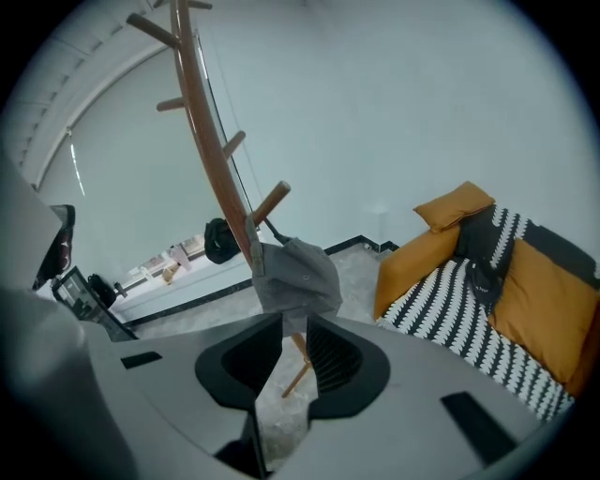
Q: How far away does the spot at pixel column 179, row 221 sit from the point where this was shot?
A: about 41.6 inches
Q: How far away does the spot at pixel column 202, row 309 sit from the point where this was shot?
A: about 45.7 inches
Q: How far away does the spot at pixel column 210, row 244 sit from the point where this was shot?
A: about 41.4 inches
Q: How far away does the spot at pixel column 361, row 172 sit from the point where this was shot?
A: about 42.5 inches
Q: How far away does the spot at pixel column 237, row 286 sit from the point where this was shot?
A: about 50.0 inches
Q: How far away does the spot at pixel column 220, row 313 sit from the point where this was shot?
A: about 43.1 inches
